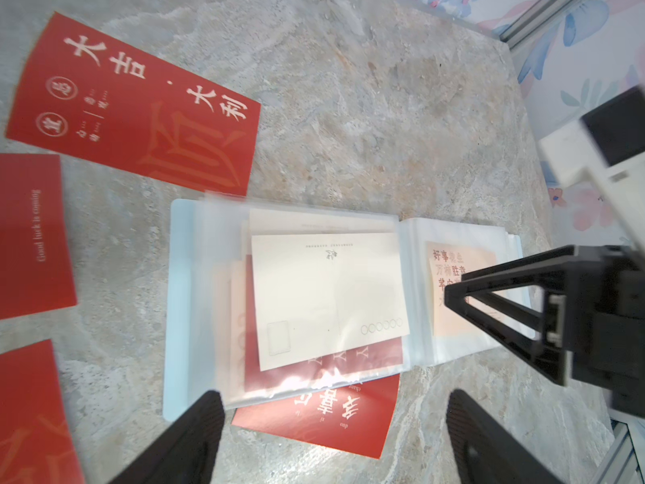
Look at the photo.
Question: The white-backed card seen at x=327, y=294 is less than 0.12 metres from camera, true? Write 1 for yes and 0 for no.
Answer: 0

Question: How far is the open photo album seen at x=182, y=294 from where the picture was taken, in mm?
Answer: The open photo album seen at x=182, y=294 sits about 200 millimetres away.

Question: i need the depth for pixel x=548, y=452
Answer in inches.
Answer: Maybe 14.0 inches.

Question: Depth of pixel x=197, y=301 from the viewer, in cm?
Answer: The depth is 20.1 centimetres.

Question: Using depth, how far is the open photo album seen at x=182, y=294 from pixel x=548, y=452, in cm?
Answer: The distance is about 50.6 centimetres.

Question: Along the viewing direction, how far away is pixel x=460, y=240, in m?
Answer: The depth is 0.313 metres.

